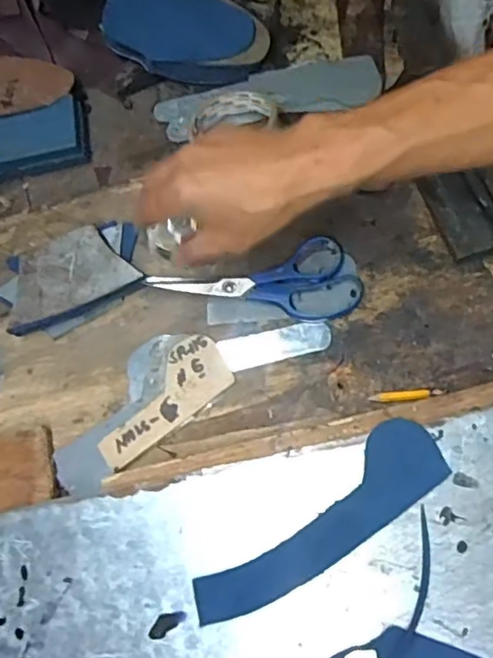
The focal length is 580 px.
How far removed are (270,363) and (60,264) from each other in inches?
7.84

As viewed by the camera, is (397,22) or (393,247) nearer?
(393,247)

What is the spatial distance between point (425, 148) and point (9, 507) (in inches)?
15.69

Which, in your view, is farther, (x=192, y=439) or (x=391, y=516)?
(x=192, y=439)

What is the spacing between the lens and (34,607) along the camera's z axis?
43.3 centimetres

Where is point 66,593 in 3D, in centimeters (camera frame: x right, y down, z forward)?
(-13.1, 19.3, 43.2)

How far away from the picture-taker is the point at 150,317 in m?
0.510

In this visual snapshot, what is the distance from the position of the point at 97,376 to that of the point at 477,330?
31.9cm

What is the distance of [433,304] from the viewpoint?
47.4 centimetres

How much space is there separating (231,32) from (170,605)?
1.709ft

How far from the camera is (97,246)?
50.6 cm

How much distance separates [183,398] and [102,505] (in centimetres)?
10.2

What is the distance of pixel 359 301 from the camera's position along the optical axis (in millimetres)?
485

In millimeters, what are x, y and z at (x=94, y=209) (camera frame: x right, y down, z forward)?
(-142, -112, 553)

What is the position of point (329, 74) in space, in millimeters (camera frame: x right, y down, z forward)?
(83, -256, 580)

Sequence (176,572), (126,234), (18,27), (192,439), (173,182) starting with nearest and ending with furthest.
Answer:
(173,182) → (176,572) → (192,439) → (126,234) → (18,27)

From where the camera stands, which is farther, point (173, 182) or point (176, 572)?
point (176, 572)

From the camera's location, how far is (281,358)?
48.2 centimetres

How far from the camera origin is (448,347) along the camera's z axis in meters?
0.461

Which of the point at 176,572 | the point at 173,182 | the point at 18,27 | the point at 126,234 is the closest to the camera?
the point at 173,182

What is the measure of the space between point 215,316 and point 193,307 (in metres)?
0.020

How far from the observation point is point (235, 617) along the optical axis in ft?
1.346

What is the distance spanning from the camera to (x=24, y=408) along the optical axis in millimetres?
507
